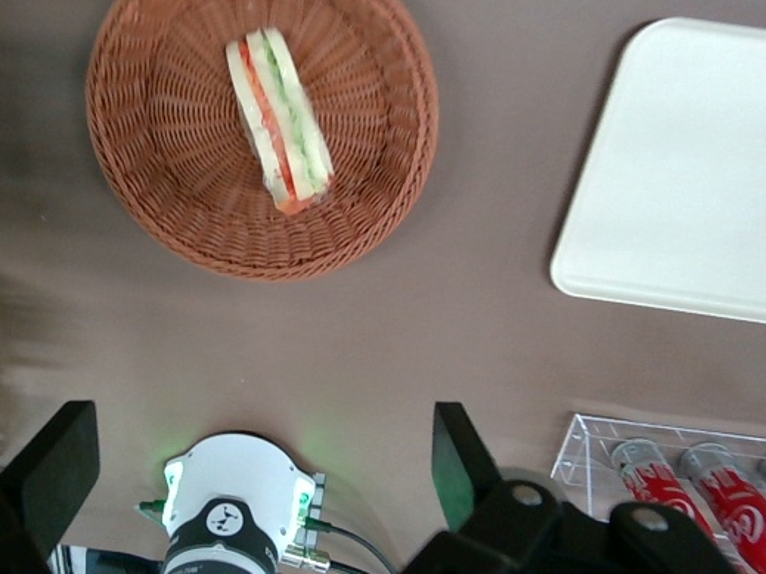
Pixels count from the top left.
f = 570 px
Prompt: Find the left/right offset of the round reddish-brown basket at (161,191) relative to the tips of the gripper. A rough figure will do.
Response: 13 centimeters to the left

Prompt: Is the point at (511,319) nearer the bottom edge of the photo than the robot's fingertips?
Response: no

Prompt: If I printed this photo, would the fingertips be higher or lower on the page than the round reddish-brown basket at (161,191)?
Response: lower

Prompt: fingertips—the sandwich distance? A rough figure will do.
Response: 30 centimeters

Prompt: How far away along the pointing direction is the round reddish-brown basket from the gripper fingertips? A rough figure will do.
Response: 39 centimeters

